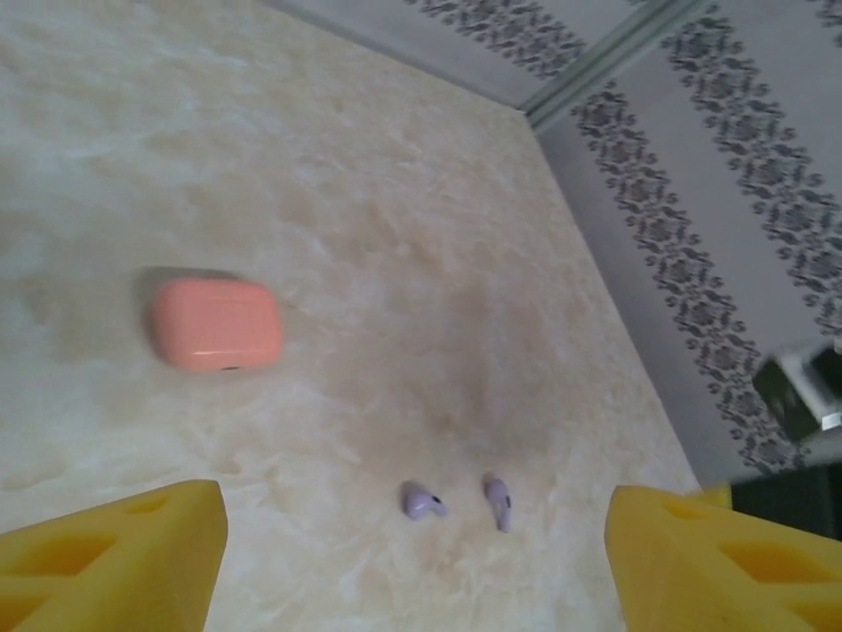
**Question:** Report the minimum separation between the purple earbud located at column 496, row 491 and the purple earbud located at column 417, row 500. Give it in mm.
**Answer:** 46 millimeters.

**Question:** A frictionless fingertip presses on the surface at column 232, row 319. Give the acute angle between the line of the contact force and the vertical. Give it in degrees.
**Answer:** 3 deg.

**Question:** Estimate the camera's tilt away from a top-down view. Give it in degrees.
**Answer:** 52 deg.

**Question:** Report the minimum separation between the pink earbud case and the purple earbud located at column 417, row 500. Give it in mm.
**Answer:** 107 millimeters.

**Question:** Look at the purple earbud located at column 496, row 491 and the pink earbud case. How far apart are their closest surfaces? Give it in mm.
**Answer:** 171 millimeters.

